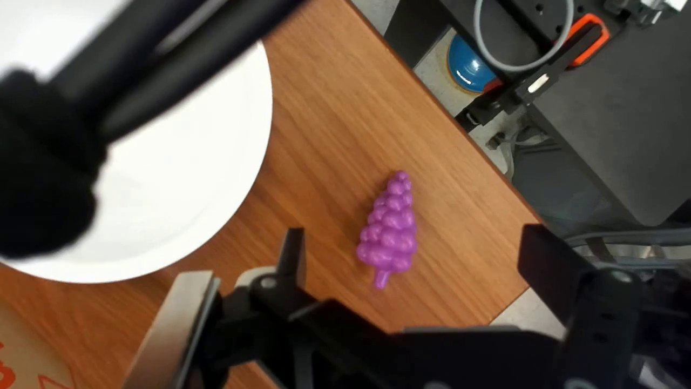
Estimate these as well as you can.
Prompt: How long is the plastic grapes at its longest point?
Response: Somewhere around 7.7 cm.

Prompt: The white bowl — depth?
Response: It's 28.2 cm away.

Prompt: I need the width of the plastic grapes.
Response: About 3.8 cm, judging by the image.

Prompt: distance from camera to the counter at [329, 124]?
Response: The depth is 30.1 cm.

